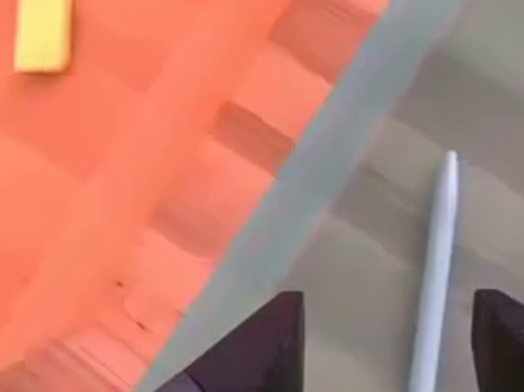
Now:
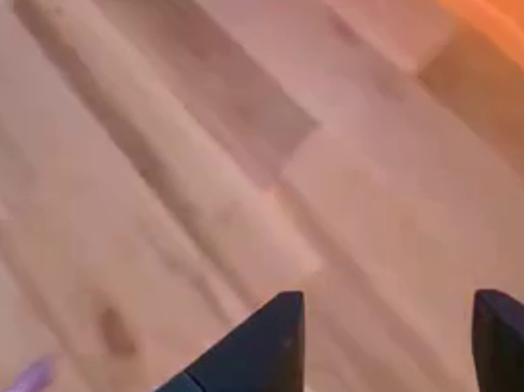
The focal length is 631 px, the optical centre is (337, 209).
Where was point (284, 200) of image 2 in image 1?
out of view
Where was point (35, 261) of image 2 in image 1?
out of view
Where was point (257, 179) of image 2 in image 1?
out of view
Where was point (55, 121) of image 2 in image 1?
out of view
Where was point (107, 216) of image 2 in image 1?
out of view
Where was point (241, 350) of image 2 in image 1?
on the gripper
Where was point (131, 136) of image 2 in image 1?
out of view
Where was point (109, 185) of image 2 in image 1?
out of view
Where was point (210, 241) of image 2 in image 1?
out of view
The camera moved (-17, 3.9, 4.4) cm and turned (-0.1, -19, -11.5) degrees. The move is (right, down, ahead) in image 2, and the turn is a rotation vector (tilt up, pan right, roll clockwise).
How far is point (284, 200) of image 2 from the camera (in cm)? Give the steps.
In image 1: out of view, so can't triangulate
Estimated depth ≈ 30.2 cm
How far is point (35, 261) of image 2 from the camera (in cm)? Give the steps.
In image 1: out of view, so can't triangulate
Estimated depth ≈ 35.5 cm
